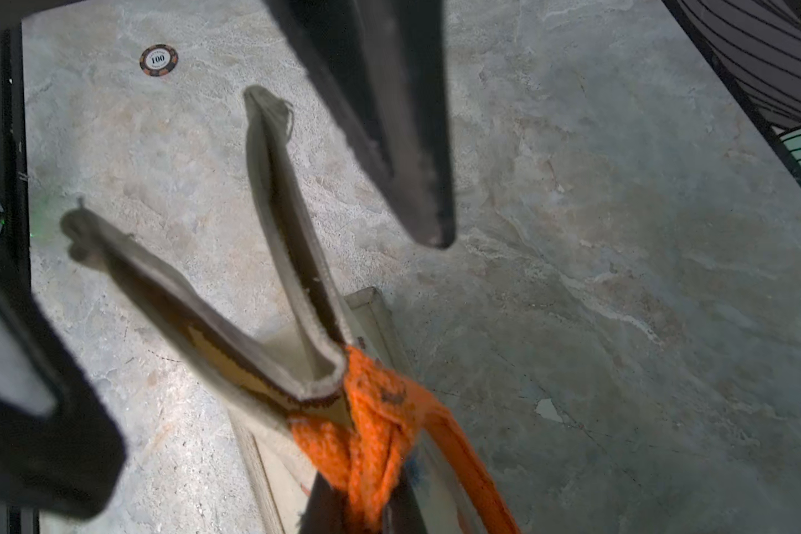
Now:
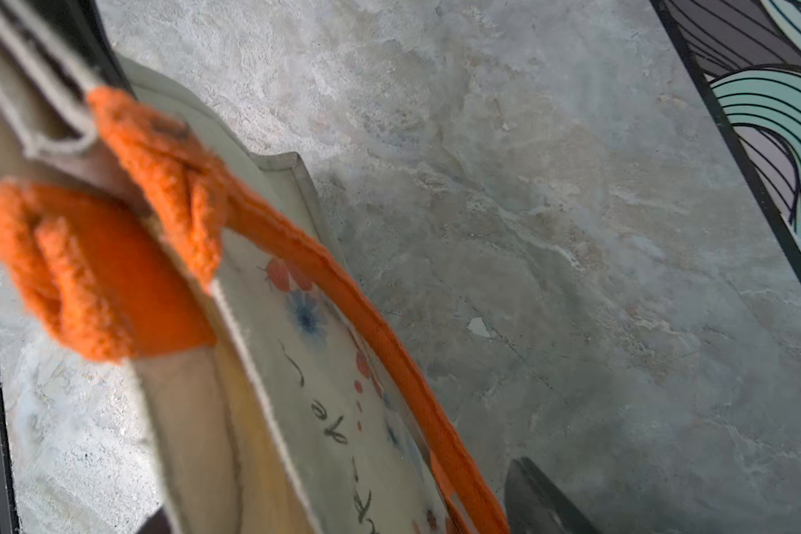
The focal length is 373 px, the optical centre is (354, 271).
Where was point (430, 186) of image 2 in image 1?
[484, 253]
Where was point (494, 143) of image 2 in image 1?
[550, 206]
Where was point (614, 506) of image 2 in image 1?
out of view
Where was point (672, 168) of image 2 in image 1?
[752, 228]
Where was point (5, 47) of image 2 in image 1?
moved
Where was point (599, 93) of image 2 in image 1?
[659, 151]
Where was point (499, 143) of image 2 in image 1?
[555, 206]
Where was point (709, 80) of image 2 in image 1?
[778, 132]
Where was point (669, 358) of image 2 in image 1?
[778, 449]
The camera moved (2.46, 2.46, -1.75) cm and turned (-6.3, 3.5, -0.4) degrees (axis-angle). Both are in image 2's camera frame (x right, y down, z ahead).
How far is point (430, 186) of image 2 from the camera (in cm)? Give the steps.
Same point in image 1: (484, 253)
Lens distortion: small
Without the rotation = (484, 253) rotated by (6.3, -3.5, 0.4) degrees = (460, 213)
Disparity in x = 460 - 430 = 30 px
Pixels from centre = 460 - 354 = 106 px
Depth = (focal length × move right - pixels from centre × move ahead) / disparity = (373 × 2.46 - 106 × (-1.75)) / 30 = (917.58 - (-185.5)) / 30 = 1103.08 / 30 = 36.8 cm
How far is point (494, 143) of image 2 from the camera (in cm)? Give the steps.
Same point in image 1: (550, 206)
Lens distortion: small, but non-square pixels can throw off triangulation
Depth ≈ 37.7 cm
